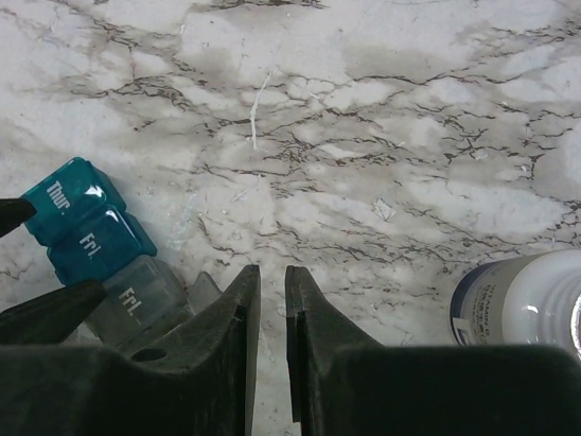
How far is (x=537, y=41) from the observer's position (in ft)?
0.708

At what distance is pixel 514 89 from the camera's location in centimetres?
21.2

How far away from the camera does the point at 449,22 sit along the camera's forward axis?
0.220 meters

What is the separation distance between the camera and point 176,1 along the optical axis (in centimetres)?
23.3

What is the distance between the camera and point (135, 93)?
0.736 ft

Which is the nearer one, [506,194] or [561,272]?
[561,272]

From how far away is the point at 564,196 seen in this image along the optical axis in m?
0.201

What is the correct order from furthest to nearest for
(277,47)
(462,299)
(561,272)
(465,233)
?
(277,47), (465,233), (462,299), (561,272)

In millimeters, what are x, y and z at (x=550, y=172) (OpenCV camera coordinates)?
(128, -22, 203)

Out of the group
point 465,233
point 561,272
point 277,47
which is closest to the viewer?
point 561,272

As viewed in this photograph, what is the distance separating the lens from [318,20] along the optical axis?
0.739 ft

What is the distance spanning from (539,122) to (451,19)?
0.071 metres

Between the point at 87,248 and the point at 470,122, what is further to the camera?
the point at 470,122

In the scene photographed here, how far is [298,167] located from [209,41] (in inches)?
3.40

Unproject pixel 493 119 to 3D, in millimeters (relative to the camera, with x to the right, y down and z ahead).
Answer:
(103, -50, 210)

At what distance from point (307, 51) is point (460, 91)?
82 mm

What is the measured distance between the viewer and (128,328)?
18.1cm

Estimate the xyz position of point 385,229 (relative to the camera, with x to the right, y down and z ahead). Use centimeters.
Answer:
(4.6, 0.6, 20.4)

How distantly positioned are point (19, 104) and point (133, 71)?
6.5cm

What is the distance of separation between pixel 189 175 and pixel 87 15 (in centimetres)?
11.3

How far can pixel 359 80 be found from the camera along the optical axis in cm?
21.8

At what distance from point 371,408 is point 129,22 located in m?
0.254

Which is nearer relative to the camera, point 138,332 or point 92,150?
point 138,332
